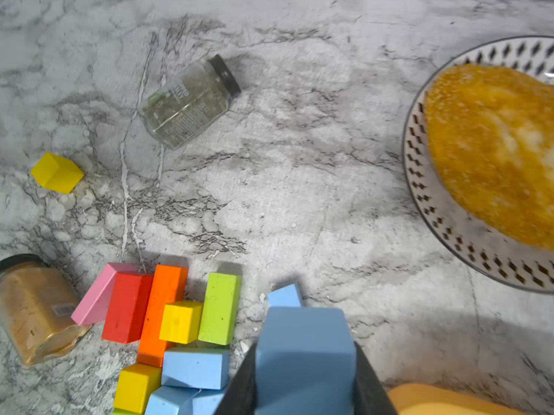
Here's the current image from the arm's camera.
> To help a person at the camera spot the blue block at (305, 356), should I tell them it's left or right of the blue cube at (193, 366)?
Right.
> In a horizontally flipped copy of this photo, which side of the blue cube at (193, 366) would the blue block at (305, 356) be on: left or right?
Left.
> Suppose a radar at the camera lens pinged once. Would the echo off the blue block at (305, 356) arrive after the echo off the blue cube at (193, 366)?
No.
